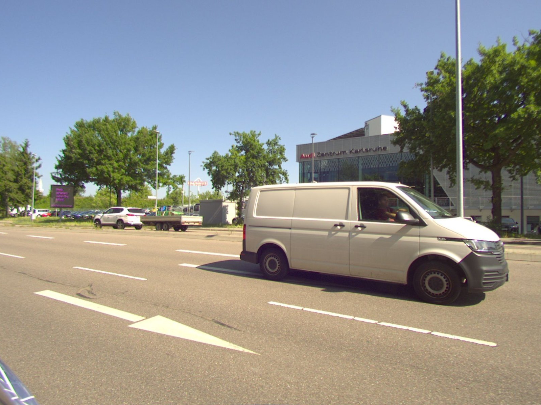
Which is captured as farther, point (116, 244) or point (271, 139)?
point (271, 139)

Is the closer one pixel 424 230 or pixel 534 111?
pixel 424 230

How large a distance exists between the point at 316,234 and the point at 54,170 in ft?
142

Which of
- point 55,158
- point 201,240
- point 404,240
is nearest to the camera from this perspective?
point 404,240

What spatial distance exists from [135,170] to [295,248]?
46.0 m

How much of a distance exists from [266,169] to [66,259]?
21818 millimetres

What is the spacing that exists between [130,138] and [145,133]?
2.71 meters

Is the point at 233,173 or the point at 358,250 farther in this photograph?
the point at 233,173

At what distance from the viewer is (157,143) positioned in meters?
42.5

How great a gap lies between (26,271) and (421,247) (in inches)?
341

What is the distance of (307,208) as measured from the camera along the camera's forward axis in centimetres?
636

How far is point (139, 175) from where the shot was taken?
1821 inches

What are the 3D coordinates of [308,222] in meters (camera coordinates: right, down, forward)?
(0.71, 0.35, 6.28)

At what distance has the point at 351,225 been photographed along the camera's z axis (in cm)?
581

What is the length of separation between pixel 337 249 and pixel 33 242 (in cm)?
1527

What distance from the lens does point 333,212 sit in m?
7.21

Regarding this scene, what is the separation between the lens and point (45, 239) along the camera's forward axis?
1692cm

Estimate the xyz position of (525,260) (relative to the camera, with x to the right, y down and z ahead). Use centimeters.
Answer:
(658, 145, 875)

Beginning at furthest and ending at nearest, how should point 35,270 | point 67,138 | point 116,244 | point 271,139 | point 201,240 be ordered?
point 67,138 → point 271,139 → point 201,240 → point 116,244 → point 35,270

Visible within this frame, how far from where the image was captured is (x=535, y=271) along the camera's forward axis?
7.24 meters

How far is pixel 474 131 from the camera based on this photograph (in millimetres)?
19300

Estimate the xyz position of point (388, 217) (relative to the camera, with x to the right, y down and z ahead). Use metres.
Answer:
(1.99, 0.24, 5.67)

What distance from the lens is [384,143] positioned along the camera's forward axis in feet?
141
